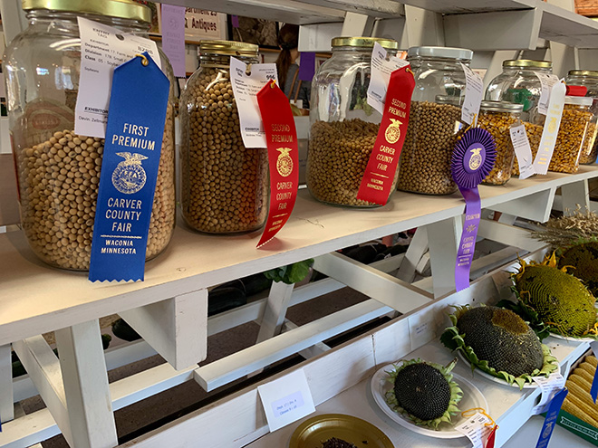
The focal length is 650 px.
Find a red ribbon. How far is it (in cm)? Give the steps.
Location: (279, 157)
Edges: (272, 81), (274, 236)
Size in the image = √((274 - 272)² + (236 - 81)²) = 155 px
Real size ≈ 18.4 cm
Distance from the camera = focal length × real size / size in the image = 650 × 18.4 / 155 = 77.2 cm
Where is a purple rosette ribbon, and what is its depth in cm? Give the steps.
Location: (468, 180)
Edges: (461, 289), (476, 128)
Size in the image = √((476 - 461)² + (289 - 128)²) = 162 px
Real size ≈ 25.9 cm
Distance from the camera = focal length × real size / size in the image = 650 × 25.9 / 162 = 103.9 cm
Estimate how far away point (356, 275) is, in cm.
133.2
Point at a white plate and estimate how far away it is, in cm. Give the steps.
Location: (408, 424)
Edges: (371, 394), (488, 412)
Size in the image = √((488 - 371)² + (412 - 394)²) = 118 px
Real size ≈ 19.1 cm
Distance from the camera = focal length × real size / size in the image = 650 × 19.1 / 118 = 105.2 cm
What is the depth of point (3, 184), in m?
0.762
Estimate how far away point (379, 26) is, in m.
1.316
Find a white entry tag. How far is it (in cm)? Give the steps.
Location: (101, 71)
Edges: (82, 134), (115, 28)
Size in the image = √((115 - 82)² + (134 - 28)²) = 111 px
Real size ≈ 10.5 cm
Distance from the camera = focal length × real size / size in the image = 650 × 10.5 / 111 = 61.5 cm
